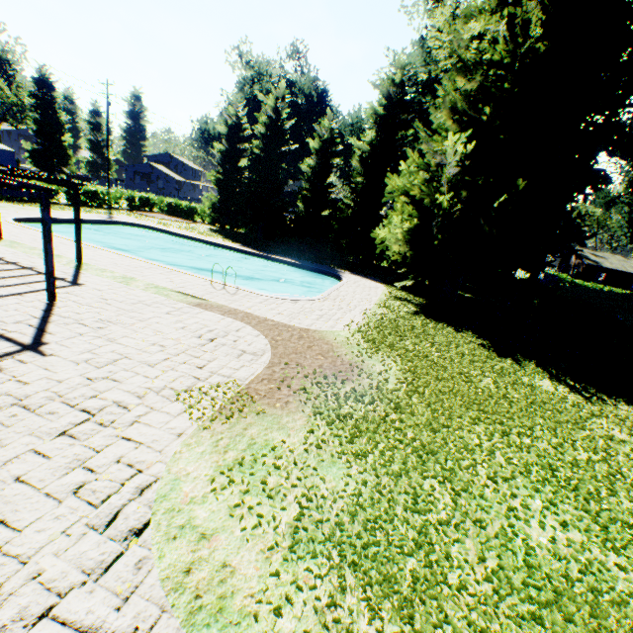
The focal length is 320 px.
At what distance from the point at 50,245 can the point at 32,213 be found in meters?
18.7

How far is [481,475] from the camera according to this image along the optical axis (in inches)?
229

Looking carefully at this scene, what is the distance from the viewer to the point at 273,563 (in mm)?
3754

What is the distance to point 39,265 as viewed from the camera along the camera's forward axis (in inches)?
473

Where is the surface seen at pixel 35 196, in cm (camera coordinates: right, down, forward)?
(-725, -310, 816)

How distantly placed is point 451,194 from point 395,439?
13066 millimetres

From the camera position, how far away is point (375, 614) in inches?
134

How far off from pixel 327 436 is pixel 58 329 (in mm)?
7118

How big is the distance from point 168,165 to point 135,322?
85.7 m

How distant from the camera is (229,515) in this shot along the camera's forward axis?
4191 mm

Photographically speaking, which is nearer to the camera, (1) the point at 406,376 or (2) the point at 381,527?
(2) the point at 381,527

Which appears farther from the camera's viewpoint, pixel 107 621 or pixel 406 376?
pixel 406 376

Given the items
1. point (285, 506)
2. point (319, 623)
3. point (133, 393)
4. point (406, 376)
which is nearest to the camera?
point (319, 623)

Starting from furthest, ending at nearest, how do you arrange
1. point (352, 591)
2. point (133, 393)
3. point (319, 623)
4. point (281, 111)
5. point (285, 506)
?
point (281, 111), point (133, 393), point (285, 506), point (352, 591), point (319, 623)

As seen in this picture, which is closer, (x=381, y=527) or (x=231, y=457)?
(x=381, y=527)

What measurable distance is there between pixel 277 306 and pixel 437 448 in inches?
331

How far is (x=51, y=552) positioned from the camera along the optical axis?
3414 millimetres

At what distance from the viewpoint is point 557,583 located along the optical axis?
4.21 meters

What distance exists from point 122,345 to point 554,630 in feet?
29.5

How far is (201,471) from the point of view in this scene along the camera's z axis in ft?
15.6

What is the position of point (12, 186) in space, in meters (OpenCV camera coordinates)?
(-7.24, -3.10, 7.54)

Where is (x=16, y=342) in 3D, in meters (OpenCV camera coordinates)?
(-6.61, 0.58, 6.97)

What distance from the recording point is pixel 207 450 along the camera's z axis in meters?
5.16
